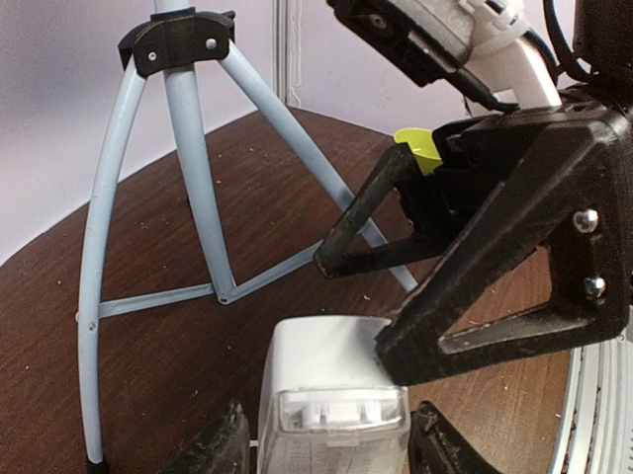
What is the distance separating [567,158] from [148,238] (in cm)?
44.4

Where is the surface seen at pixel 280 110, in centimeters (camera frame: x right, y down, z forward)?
(-2.5, -7.8, 17.8)

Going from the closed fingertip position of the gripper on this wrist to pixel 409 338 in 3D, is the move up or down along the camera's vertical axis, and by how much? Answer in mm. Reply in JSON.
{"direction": "up", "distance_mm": 31}

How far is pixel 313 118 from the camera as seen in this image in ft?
2.259

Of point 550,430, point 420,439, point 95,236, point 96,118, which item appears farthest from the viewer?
point 96,118

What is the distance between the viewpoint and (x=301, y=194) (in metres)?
0.479

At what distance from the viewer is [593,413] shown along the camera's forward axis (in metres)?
0.242

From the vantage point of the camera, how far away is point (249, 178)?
50.7 cm

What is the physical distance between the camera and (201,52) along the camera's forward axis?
0.476 feet

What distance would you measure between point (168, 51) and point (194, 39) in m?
0.015

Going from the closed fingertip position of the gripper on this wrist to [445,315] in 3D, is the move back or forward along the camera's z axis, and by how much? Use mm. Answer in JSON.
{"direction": "back", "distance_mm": 19}

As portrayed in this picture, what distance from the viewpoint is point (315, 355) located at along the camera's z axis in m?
0.090

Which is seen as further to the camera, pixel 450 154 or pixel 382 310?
pixel 382 310

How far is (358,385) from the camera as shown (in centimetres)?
8.3

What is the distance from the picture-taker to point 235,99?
68.2 centimetres

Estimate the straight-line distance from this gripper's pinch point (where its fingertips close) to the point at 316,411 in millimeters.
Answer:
18

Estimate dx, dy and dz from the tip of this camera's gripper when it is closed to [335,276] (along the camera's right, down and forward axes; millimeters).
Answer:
(4, -39, 73)

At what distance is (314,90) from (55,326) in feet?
2.398

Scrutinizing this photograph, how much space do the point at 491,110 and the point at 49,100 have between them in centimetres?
55.1

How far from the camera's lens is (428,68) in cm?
10.0

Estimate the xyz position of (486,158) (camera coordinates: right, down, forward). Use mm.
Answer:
(60, -33, 111)

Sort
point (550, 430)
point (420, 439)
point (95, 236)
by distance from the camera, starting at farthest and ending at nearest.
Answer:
point (550, 430), point (95, 236), point (420, 439)

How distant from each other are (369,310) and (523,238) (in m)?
0.282

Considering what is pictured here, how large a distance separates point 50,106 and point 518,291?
2.300 feet

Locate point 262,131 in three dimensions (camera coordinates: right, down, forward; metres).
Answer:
(-0.124, -0.230, 0.630)

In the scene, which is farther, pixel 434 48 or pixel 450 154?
pixel 450 154
